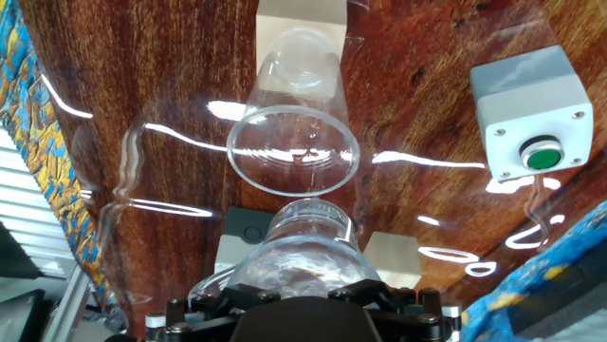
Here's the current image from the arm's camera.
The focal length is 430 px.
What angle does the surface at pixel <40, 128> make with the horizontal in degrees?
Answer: 0°
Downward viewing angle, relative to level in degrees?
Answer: 40°
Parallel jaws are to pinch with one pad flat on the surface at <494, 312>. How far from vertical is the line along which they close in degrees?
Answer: 0°
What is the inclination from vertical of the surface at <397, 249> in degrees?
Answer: 3°
